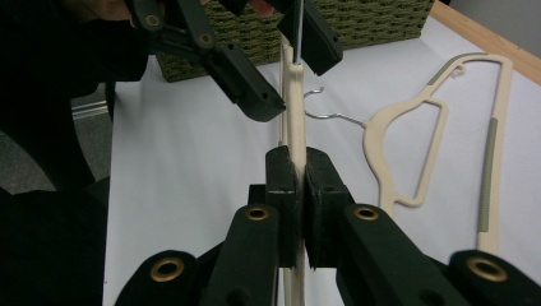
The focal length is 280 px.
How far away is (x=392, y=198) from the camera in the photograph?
9.32 inches

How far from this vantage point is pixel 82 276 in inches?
10.72

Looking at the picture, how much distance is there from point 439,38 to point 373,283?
18.44 inches

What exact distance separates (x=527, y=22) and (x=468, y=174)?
4.536 ft

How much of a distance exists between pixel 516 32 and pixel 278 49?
4.615 feet

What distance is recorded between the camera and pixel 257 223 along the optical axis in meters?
0.069

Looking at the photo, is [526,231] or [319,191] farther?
[526,231]

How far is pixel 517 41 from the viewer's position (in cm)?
120.3

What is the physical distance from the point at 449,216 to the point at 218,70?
220 millimetres

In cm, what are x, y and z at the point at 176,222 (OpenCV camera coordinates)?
(-7.7, 5.8, 22.9)

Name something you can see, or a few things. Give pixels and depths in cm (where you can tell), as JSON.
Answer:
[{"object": "basket", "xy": [377, 22], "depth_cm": 37.4}, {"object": "held hanger", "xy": [294, 115]}]

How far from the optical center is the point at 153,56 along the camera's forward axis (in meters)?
0.390

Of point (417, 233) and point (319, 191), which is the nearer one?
point (319, 191)

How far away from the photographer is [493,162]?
259 millimetres

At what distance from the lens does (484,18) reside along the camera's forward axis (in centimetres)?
129.0

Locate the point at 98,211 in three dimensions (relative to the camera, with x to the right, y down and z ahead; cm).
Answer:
(-20.7, 7.1, 33.3)

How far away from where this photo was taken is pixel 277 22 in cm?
33.3

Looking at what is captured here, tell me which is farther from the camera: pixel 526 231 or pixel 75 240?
pixel 75 240
